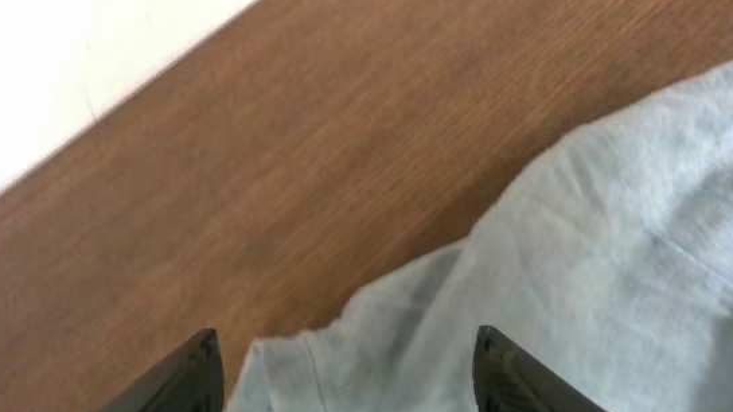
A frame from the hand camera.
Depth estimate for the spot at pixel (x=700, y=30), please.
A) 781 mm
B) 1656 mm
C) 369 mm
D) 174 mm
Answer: D)
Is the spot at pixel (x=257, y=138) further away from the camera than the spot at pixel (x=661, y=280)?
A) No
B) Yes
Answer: B)
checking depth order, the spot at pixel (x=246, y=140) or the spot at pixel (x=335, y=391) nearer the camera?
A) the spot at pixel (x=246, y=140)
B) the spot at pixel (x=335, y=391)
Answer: B)
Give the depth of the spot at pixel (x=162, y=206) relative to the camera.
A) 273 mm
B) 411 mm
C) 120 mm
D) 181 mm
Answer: D)
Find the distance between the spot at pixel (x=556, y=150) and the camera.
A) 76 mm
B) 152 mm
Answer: B)
